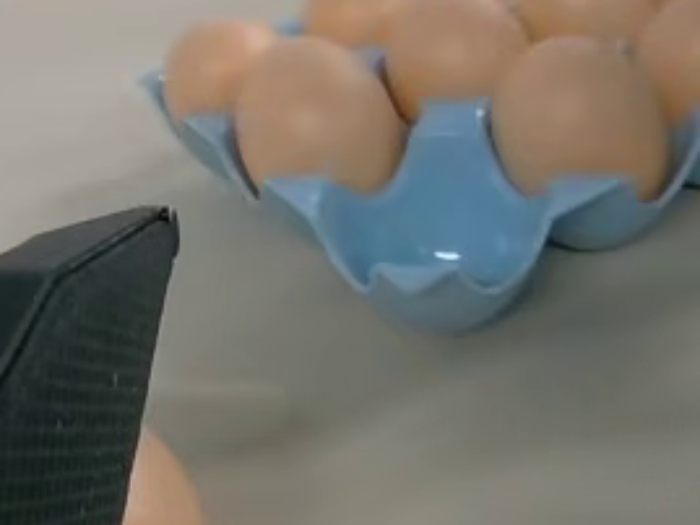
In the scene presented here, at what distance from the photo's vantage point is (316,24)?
299mm

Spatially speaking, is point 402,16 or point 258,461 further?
point 402,16

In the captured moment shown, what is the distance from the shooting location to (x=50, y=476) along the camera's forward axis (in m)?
0.075

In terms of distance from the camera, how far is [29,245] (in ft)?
0.287

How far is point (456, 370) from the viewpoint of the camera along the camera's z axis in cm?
21.5

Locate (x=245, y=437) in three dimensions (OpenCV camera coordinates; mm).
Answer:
(-20, 34, 206)

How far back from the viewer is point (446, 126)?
23.9 cm

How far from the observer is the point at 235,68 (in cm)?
27.1

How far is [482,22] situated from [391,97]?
3.1 cm

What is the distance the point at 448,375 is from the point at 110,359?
134 millimetres

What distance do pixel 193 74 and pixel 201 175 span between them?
4.2 centimetres

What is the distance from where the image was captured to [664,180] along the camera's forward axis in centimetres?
23.0

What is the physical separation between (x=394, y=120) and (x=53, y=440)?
7.29 inches

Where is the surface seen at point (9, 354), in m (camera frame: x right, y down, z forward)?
(-0.022, 0.006, 0.071)

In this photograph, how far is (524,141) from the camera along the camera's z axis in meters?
0.232

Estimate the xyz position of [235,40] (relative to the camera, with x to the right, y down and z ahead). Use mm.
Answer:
(-31, -60, 276)

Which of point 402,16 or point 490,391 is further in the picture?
point 402,16

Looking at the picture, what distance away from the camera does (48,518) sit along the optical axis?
0.075 m

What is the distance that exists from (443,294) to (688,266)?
74 millimetres
